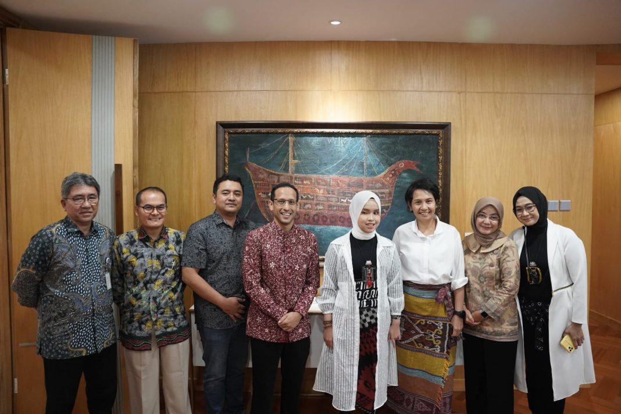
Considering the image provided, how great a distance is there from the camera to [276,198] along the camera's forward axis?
2312mm

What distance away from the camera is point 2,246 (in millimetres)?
2748

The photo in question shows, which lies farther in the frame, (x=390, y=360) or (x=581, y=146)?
(x=581, y=146)

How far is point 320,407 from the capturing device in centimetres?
313

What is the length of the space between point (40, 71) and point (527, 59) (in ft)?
12.4

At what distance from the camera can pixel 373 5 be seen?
268cm

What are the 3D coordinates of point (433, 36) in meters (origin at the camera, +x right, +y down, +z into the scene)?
(0.99, -1.38, 3.21)

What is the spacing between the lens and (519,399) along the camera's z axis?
10.5 feet

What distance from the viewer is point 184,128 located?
3348 mm

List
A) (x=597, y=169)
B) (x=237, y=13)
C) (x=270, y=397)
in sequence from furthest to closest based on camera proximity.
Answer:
(x=597, y=169) → (x=237, y=13) → (x=270, y=397)

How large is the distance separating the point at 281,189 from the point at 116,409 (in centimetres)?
201

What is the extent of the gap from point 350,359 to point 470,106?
7.62ft

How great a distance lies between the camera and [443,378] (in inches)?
95.3

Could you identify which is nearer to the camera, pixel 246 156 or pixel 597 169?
pixel 246 156

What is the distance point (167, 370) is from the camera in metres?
2.36

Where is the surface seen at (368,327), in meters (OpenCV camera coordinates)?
(0.34, 0.70, 2.33)

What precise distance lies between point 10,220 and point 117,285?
1.11m

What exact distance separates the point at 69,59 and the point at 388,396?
3204mm

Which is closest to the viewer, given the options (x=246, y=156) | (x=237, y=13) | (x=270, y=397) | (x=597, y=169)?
(x=270, y=397)

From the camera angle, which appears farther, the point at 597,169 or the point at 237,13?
the point at 597,169

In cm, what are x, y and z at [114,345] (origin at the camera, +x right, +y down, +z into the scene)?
(-113, 80, 229)

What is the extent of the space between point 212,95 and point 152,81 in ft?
1.72

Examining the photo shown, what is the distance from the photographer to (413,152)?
10.9ft
